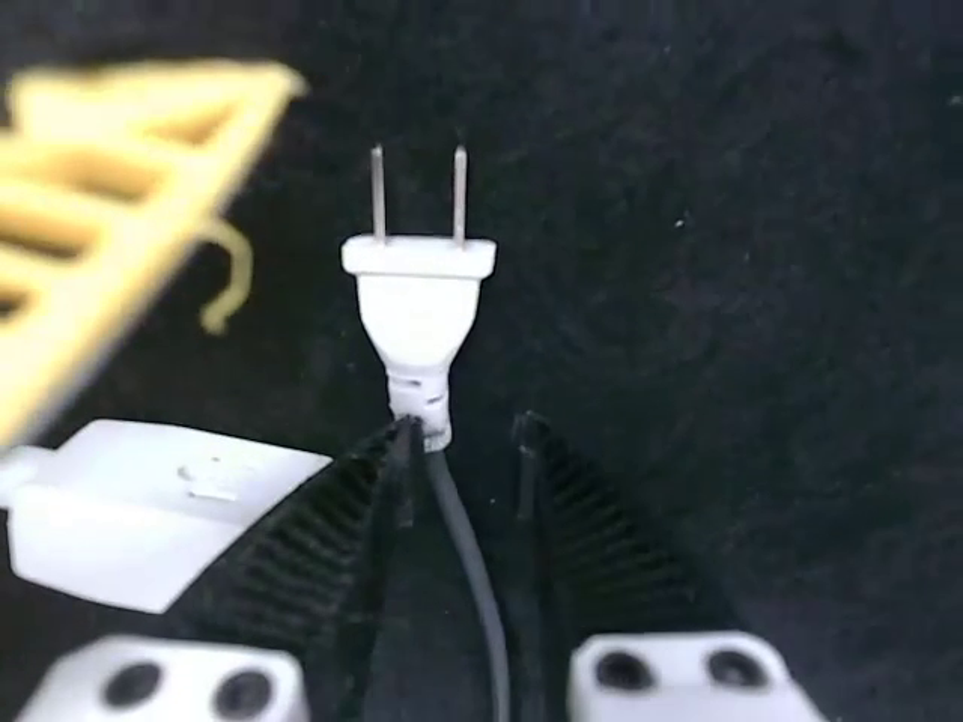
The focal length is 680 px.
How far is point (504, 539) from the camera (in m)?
0.14
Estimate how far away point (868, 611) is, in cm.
14.0
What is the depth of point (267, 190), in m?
0.11
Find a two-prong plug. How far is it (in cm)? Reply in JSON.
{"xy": [419, 286], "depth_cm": 11.0}
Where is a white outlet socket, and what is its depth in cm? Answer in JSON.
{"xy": [152, 512], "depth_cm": 10.4}
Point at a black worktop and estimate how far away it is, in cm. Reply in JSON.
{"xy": [724, 226], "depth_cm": 11.3}
